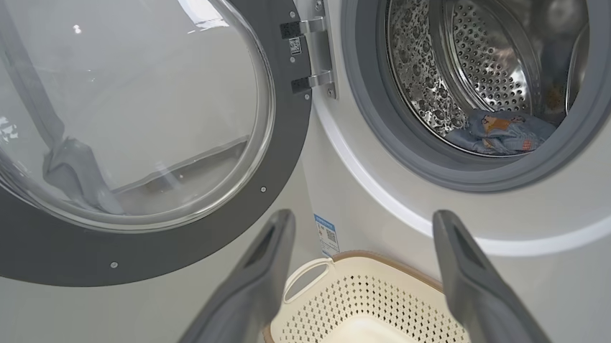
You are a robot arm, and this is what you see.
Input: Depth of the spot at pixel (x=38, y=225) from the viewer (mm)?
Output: 359 mm.
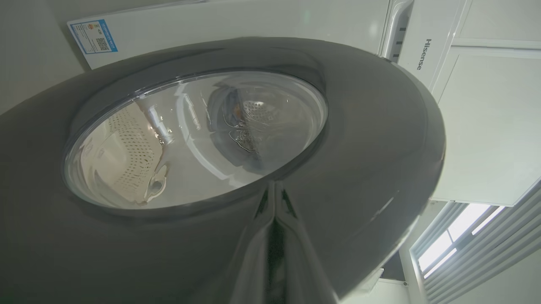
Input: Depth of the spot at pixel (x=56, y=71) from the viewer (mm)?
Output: 439 mm.
